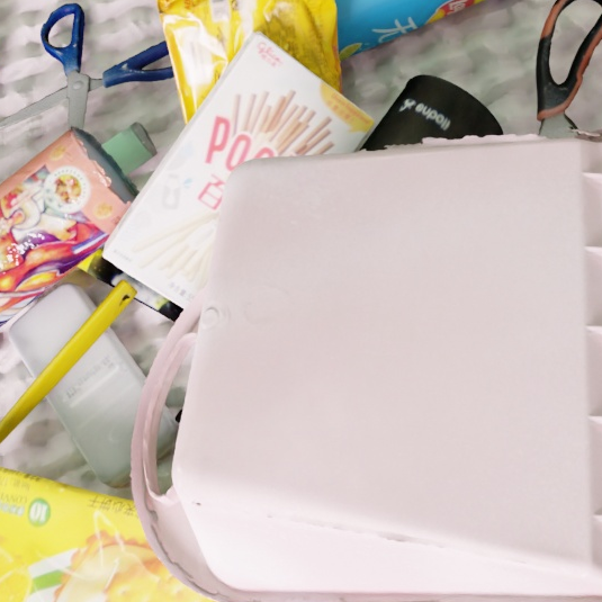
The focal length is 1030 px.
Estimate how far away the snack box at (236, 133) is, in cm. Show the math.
Edges: (313, 73), (142, 302)
Real size ~ 16.7 cm
Size in the image = sqrt((313 - 142)**2 + (302 - 73)**2) = 286 px
Depth = focal length * real size / size in the image = 1030 * 16.7 / 286 = 60.1 cm
